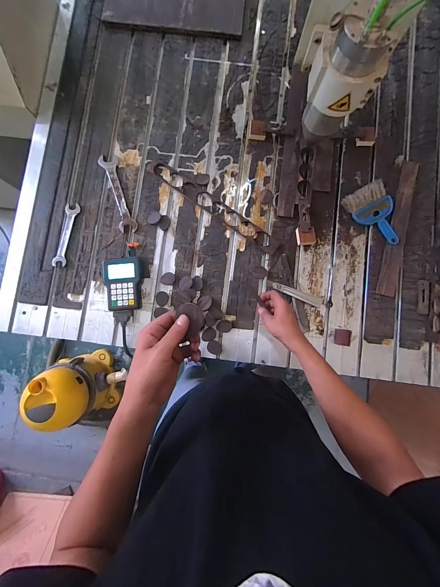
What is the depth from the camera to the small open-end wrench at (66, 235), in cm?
71.0
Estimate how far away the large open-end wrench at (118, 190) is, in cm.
72.7
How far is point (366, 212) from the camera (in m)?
0.703
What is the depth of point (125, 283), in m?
0.672
